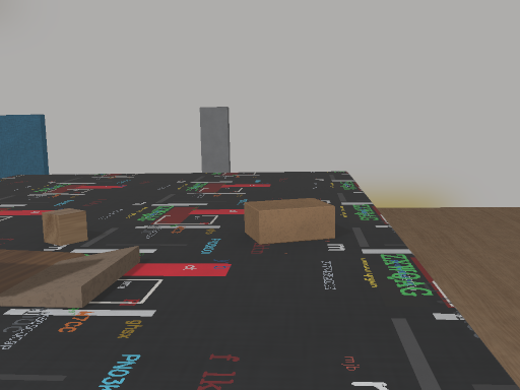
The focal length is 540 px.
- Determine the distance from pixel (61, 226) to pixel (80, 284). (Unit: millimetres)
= 191
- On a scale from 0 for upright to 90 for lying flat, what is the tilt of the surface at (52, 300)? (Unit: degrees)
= 0
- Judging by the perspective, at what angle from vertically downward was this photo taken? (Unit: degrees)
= 82
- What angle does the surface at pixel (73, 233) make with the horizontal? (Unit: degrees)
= 90
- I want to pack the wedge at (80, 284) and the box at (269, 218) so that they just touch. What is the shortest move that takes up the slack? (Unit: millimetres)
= 116
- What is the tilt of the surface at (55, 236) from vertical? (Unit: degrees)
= 0
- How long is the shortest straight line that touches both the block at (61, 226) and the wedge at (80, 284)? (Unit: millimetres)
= 64
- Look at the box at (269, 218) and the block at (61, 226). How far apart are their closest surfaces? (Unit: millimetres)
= 161
